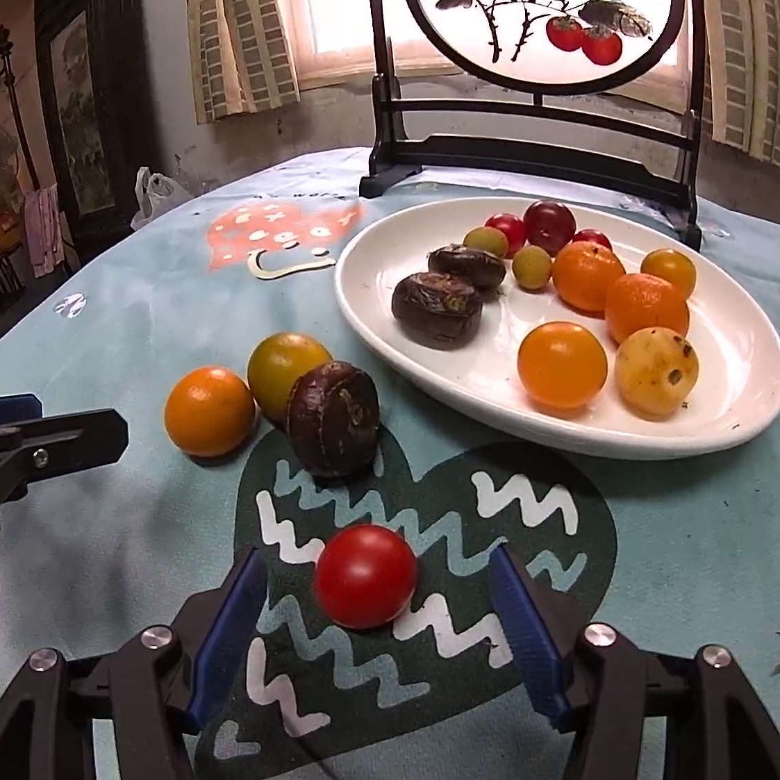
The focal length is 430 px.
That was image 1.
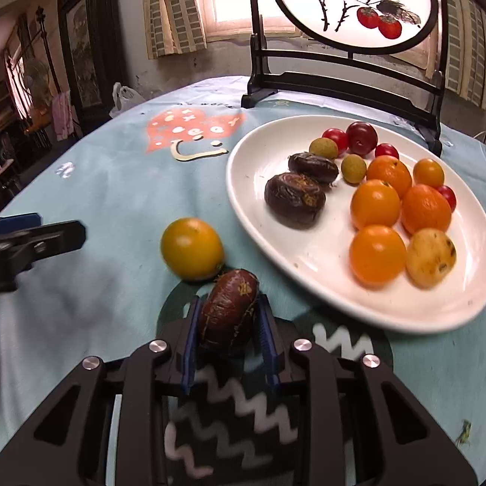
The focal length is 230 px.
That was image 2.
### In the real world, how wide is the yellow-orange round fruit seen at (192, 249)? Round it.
4 cm

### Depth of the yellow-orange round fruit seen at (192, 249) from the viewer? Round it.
The yellow-orange round fruit seen at (192, 249) sits about 13 cm away.

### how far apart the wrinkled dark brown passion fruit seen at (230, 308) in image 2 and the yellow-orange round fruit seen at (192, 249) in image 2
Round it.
I get 4 cm.

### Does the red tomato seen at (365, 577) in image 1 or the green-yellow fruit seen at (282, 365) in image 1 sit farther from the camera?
The green-yellow fruit is the farther one.

